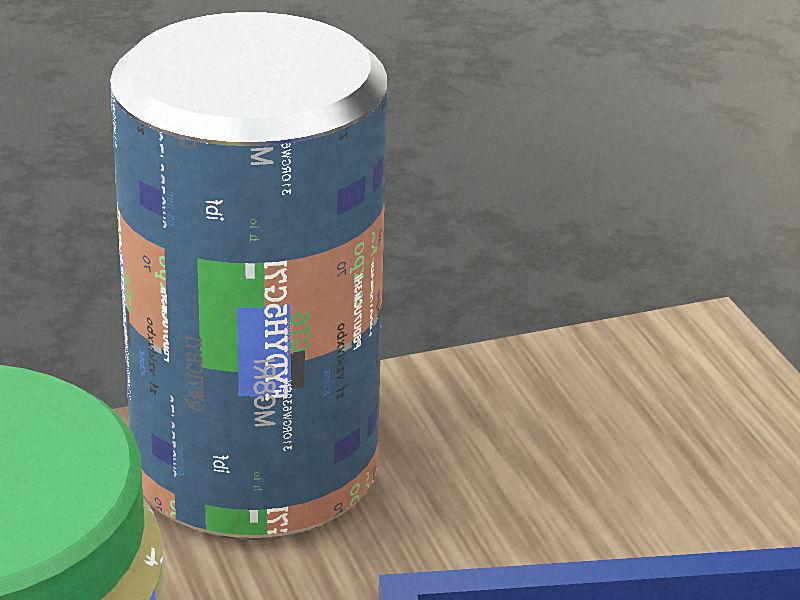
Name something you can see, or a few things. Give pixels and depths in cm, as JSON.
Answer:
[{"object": "can", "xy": [252, 268], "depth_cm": 46.9}]

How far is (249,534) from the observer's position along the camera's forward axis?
511mm

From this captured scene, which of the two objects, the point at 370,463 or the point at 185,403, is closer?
the point at 185,403

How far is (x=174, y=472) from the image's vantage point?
1.666ft

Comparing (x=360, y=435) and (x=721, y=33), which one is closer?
(x=360, y=435)

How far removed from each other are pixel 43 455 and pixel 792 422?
0.936 ft

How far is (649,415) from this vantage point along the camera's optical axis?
0.569 meters

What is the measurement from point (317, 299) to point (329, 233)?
1.8cm

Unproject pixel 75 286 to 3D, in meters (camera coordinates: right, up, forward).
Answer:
(-0.101, 0.004, 0.622)

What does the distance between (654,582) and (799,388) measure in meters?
0.189

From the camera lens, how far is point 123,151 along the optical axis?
0.472m

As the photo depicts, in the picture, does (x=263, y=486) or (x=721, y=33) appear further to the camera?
(x=721, y=33)

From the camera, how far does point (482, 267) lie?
63.8 centimetres

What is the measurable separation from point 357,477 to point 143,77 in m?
0.121

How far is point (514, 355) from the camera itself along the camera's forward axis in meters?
0.593

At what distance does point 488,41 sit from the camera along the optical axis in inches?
30.80

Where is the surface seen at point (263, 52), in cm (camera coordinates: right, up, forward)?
(-3.3, 6.0, 48.2)

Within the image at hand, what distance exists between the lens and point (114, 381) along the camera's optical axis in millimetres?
579
